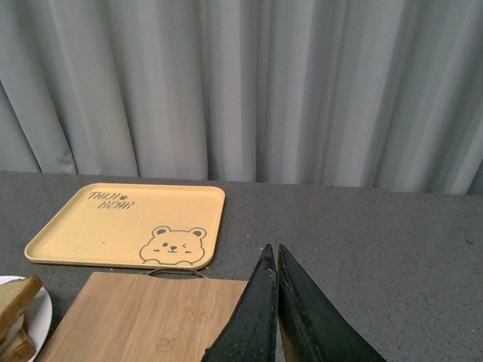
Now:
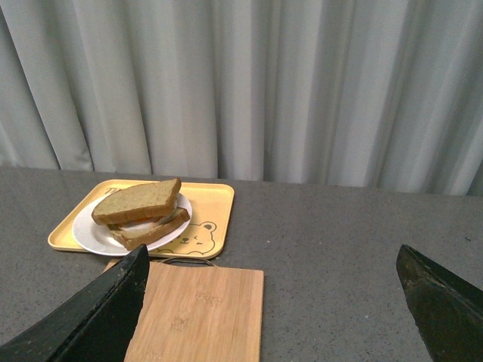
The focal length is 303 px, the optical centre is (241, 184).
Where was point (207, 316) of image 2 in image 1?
[195, 334]
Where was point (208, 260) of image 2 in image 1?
[197, 271]
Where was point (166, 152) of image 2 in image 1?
[153, 153]
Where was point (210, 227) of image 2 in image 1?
[199, 234]
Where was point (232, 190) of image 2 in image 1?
[223, 192]
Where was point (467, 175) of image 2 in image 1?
[466, 173]
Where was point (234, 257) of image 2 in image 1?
[225, 267]
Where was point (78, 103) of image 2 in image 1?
[58, 102]
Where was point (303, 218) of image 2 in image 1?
[298, 222]
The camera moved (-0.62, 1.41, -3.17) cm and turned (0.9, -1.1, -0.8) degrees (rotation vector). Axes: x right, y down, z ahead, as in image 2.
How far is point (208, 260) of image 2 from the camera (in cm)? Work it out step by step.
In image 1: (197, 271)
Lens distortion: small
Without the rotation = (197, 271) rotated by (-0.9, 1.1, 0.8) degrees = (201, 275)
Parallax in y = 275 - 260 = 15 px
Pixels from centre = 275 - 184 = 91 px
Depth = (focal length × move down - pixels from centre × move ahead) / parallax = (303 × 1.41 - 91 × (-3.17)) / 15 = (427.23 - (-288.47)) / 15 = 715.7 / 15 = 47.7 cm
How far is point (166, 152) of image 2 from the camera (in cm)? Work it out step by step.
In image 1: (153, 153)
Lens distortion: small
Without the rotation = (153, 153) rotated by (-0.9, 1.1, 0.8) degrees = (160, 157)
Parallax in x = 160 - 166 = -6 px, too small to triangulate
Depth ≈ 71.9 cm
